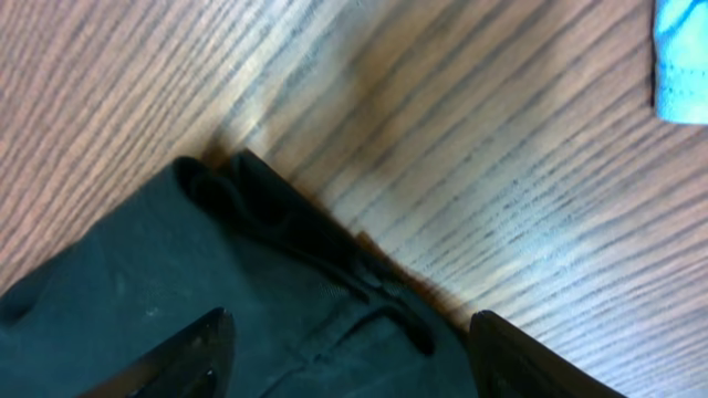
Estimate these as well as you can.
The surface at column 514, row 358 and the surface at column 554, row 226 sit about 8 cm from each other.
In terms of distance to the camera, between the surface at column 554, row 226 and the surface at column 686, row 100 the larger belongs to the surface at column 554, row 226.
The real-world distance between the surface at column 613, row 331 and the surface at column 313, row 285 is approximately 13 cm.
